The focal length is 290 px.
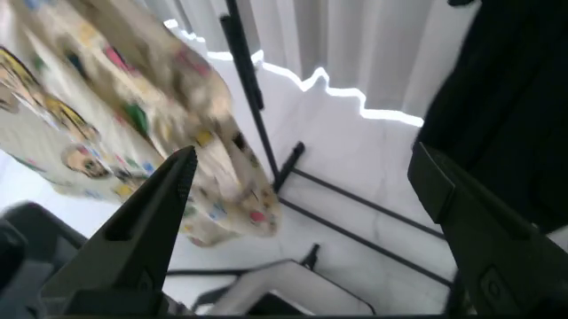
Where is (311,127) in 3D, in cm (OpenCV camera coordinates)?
(14.2, -14.4, 127.4)

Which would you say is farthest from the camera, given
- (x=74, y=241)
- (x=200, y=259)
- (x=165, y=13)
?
(x=165, y=13)

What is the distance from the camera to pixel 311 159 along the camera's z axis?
120.6 centimetres

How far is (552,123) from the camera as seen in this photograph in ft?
1.15

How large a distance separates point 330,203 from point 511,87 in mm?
765

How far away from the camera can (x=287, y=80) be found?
140.1 cm

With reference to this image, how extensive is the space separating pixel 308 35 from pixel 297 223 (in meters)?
0.73

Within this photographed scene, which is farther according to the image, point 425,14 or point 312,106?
point 312,106

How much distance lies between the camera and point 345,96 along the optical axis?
50.30 inches

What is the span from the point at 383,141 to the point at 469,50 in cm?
72.5

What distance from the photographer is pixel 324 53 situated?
114.4 centimetres

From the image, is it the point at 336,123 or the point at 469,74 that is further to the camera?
the point at 336,123

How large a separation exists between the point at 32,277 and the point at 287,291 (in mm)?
555

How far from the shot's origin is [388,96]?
1128 millimetres

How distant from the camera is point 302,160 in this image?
1210 mm

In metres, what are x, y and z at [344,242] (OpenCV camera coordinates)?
(0.233, 0.298, 1.024)

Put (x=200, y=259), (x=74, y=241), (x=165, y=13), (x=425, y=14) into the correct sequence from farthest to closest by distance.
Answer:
(x=165, y=13)
(x=200, y=259)
(x=425, y=14)
(x=74, y=241)

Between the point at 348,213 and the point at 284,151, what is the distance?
377mm

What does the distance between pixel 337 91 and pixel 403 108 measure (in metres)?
0.30

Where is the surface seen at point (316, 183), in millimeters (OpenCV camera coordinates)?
(146, 98, 1147)

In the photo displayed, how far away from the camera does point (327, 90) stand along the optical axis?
1313mm

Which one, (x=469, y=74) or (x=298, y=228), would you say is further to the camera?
(x=298, y=228)

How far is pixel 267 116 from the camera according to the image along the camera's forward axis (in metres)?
1.35
